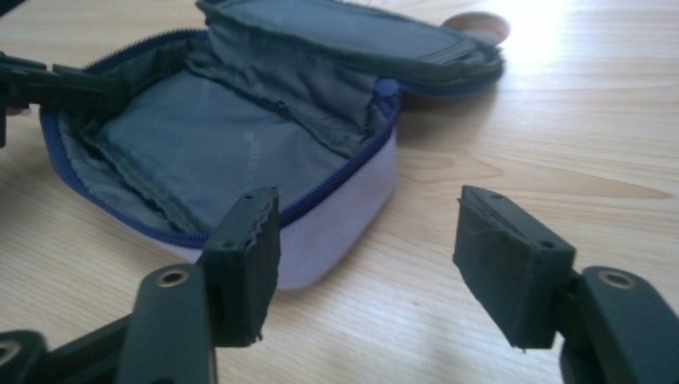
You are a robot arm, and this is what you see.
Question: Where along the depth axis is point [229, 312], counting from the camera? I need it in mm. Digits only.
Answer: 69

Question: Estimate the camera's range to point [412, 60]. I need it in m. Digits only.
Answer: 0.183

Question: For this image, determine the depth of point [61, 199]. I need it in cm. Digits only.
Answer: 22.0

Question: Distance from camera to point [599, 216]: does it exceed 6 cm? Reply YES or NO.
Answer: YES

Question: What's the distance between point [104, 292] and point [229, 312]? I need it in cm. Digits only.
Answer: 14.7

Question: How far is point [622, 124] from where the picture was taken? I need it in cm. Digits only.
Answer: 18.6

